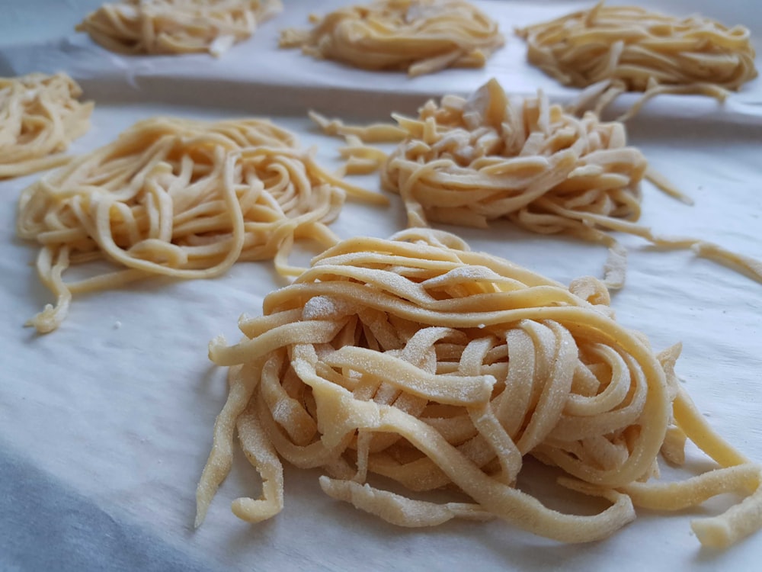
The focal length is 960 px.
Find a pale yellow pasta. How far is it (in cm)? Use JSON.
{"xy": [178, 206], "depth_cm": 34.0}
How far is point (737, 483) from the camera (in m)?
0.243
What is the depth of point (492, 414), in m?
0.242
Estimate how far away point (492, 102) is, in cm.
36.6
